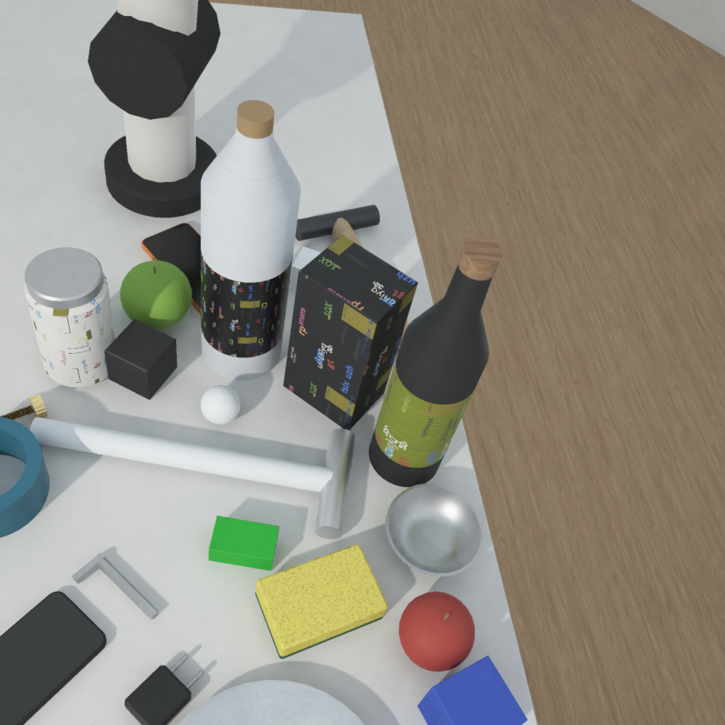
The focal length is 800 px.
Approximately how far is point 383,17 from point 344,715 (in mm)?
2926

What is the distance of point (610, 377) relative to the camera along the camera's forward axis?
2139 mm

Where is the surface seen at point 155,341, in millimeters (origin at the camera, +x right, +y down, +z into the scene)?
(-211, -22, 814)

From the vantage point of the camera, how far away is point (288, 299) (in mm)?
944

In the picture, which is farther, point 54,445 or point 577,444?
point 577,444

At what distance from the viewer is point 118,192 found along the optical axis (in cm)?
97.7

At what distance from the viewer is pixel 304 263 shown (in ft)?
3.035

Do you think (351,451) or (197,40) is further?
(197,40)

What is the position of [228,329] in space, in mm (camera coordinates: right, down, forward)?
(-134, -33, 798)

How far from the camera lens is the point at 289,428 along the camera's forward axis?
32.91 inches

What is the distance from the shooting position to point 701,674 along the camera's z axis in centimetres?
167.3

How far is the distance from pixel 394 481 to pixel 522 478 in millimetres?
1154

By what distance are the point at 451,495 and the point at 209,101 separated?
0.697 meters

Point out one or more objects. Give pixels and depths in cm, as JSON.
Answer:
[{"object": "plug", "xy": [160, 695], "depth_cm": 64.5}, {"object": "box", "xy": [346, 330], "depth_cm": 73.7}]

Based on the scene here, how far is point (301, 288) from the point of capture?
739mm

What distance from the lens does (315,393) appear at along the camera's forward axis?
83.5 centimetres

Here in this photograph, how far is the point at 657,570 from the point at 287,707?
1.375m

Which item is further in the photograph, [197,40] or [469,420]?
[469,420]
